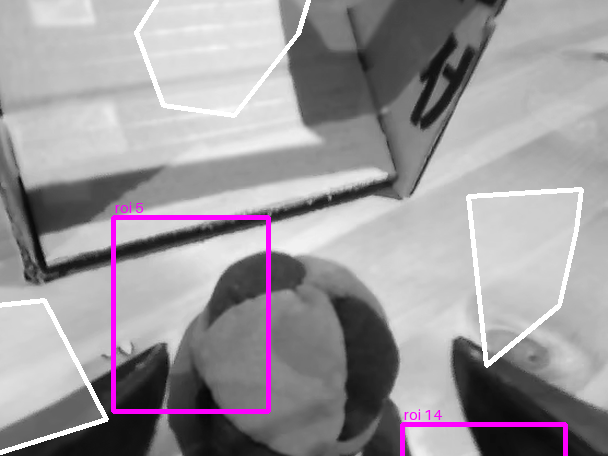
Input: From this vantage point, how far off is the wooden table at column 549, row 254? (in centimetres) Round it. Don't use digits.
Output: twenty-one centimetres
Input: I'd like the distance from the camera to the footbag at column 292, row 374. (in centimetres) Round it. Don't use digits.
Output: eleven centimetres
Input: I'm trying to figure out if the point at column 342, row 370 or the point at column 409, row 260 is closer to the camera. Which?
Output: the point at column 342, row 370
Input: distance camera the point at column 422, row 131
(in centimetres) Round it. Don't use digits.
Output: nineteen centimetres
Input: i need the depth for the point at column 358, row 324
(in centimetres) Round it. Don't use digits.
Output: twelve centimetres
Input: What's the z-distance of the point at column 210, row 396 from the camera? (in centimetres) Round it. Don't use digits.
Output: eleven centimetres
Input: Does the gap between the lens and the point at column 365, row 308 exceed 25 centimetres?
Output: no
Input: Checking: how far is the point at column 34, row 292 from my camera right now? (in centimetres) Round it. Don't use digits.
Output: sixteen centimetres
